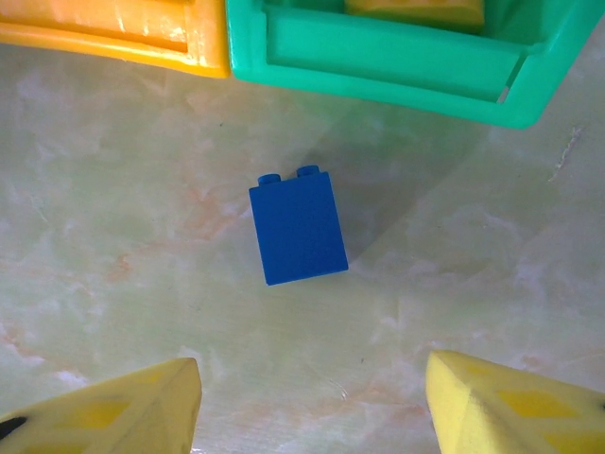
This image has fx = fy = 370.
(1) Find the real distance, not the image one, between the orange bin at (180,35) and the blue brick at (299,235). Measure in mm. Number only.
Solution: 91
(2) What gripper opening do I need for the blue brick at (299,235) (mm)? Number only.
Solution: 31
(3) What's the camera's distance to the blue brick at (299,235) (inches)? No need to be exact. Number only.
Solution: 5
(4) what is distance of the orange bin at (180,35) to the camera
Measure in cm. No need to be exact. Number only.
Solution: 14
